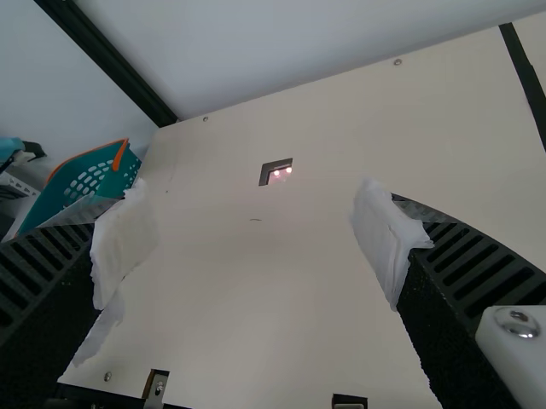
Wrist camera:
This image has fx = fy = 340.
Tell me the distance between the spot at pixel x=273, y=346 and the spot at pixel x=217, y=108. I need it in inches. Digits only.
23.8
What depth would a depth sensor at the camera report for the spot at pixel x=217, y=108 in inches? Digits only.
33.2
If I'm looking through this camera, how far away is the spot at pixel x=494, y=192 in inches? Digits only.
16.2
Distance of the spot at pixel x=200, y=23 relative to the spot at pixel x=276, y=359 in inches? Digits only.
24.5
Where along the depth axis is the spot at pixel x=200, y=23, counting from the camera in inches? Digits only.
26.0
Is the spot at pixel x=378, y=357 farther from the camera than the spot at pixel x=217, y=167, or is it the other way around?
spot at pixel x=217, y=167
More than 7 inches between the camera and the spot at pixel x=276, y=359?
Yep.
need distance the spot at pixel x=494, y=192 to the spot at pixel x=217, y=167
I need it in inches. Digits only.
18.5
